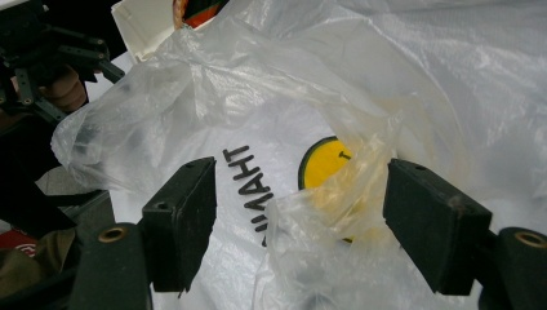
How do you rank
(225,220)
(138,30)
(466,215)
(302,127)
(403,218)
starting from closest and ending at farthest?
(466,215), (403,218), (225,220), (302,127), (138,30)

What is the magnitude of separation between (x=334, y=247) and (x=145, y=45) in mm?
534

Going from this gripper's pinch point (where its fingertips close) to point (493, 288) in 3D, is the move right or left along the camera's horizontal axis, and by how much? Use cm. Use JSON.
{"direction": "right", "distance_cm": 4.0}

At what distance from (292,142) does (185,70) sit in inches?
4.90

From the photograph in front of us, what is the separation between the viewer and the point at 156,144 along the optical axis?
1.010 ft

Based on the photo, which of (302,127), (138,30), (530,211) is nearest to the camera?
(530,211)

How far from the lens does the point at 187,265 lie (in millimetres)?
74

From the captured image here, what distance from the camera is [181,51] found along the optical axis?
259mm

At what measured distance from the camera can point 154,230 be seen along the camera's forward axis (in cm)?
6.8

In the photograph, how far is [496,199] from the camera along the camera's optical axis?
0.613ft

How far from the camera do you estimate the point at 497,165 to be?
0.645 feet

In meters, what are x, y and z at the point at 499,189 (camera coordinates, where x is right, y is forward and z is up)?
(0.154, 0.189, -0.023)

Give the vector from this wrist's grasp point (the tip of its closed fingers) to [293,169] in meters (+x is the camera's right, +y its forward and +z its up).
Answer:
(0.010, 0.145, -0.007)

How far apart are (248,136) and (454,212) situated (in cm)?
24.9

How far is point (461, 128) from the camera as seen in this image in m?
0.219

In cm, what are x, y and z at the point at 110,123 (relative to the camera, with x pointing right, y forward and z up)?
(-15.9, 27.2, 3.1)

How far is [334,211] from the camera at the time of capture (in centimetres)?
18.4

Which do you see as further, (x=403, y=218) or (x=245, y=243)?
(x=245, y=243)

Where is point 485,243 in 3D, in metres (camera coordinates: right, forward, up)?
(0.052, 0.068, -0.022)

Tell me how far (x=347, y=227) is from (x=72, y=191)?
161.4 centimetres

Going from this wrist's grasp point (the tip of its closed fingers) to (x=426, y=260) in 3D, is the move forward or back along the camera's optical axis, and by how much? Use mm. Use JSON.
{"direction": "back", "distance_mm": 35}

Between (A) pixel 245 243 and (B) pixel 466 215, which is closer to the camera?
(B) pixel 466 215

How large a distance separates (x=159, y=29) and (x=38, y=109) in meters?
0.356

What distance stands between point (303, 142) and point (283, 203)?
0.098 meters

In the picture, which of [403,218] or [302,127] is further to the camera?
[302,127]

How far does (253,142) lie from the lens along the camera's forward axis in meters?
0.294

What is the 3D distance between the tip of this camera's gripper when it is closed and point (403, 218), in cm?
4.2
